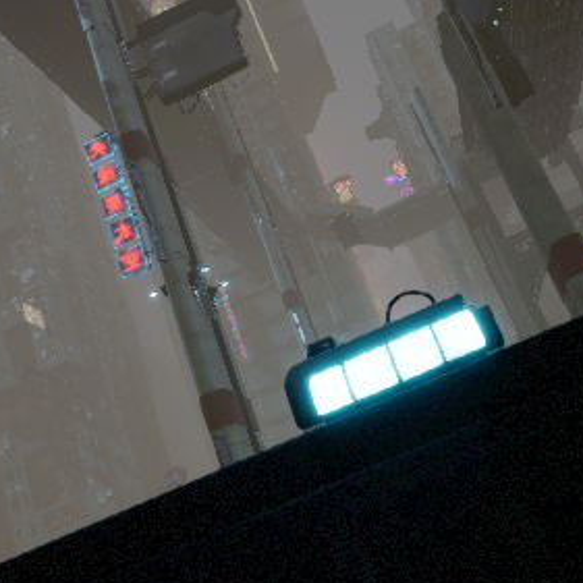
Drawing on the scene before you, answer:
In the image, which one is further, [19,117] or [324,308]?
[19,117]

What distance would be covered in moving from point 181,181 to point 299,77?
1383 inches

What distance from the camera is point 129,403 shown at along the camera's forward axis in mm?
74853

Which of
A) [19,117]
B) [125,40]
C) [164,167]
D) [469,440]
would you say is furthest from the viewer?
[19,117]

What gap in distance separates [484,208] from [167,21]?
18658 mm

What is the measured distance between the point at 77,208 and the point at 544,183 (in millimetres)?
75186

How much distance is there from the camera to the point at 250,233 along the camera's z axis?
5595 centimetres

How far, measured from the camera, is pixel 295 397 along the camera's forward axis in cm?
400

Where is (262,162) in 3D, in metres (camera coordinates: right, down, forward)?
(-2.48, -12.46, 68.88)

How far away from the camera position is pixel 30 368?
66598mm

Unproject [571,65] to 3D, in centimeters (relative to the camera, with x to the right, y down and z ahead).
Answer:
(1107, -881, 2593)

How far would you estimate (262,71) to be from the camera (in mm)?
72328

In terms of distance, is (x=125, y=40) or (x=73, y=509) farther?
(x=73, y=509)

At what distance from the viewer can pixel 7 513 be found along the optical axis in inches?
2694

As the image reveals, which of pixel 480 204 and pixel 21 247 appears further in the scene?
pixel 21 247

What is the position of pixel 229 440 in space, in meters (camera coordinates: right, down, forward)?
(-1.62, 4.11, 18.06)

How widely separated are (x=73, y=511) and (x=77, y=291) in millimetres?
22712

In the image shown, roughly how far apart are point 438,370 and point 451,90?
6698cm

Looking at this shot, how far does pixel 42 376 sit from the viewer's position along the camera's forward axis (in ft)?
222

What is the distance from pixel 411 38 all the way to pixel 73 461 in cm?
5336

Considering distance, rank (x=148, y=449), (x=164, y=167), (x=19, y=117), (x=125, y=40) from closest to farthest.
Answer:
(x=164, y=167), (x=125, y=40), (x=148, y=449), (x=19, y=117)

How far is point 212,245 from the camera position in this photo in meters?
67.6

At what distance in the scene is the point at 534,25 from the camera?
23.0 m
